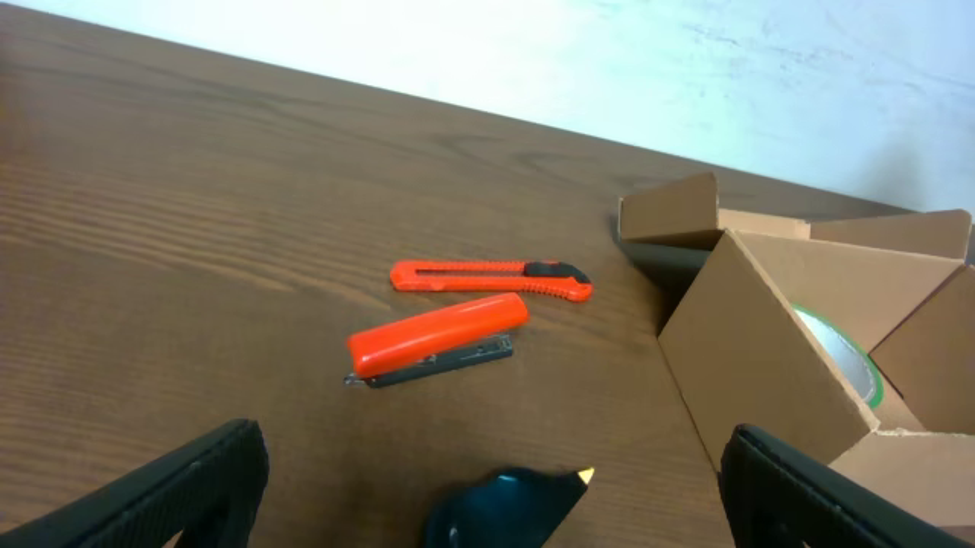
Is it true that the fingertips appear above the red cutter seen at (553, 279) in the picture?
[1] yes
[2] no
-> [2] no
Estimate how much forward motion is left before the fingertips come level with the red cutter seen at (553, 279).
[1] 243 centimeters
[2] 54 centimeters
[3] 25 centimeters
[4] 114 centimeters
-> [3] 25 centimeters
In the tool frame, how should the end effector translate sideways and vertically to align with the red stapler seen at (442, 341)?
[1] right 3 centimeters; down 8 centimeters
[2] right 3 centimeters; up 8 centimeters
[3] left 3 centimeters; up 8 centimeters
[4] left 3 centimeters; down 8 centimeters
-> [4] left 3 centimeters; down 8 centimeters
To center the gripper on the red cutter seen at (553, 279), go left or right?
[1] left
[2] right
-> [2] right
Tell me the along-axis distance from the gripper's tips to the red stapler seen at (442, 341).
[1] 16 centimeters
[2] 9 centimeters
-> [1] 16 centimeters
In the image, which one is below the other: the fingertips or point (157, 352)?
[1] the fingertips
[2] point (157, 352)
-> [1] the fingertips
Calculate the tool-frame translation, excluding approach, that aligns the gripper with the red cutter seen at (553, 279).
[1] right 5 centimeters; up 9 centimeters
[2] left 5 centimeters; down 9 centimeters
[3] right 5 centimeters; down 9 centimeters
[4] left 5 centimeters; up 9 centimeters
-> [3] right 5 centimeters; down 9 centimeters
